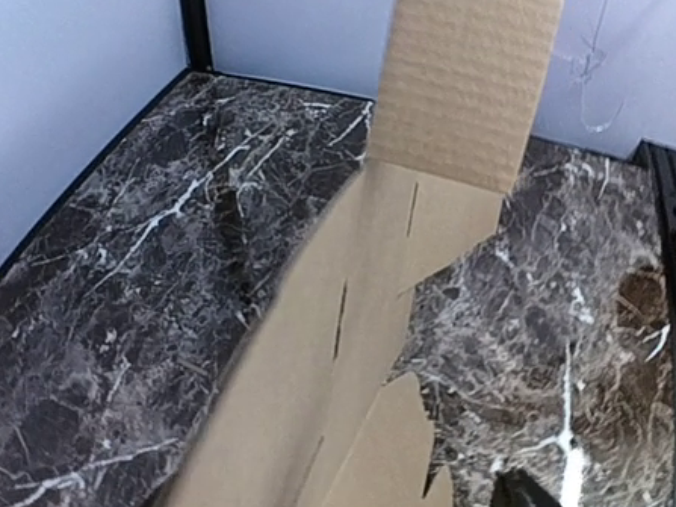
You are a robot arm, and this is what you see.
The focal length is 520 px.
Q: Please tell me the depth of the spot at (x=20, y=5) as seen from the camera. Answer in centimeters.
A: 44.7
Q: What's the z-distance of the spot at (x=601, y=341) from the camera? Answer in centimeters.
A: 46.0
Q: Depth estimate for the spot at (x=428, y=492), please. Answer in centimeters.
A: 37.0
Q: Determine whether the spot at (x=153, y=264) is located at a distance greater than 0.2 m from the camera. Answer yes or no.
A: Yes
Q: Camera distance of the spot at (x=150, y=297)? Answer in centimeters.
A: 49.0
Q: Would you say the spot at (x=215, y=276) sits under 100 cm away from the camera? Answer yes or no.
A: Yes
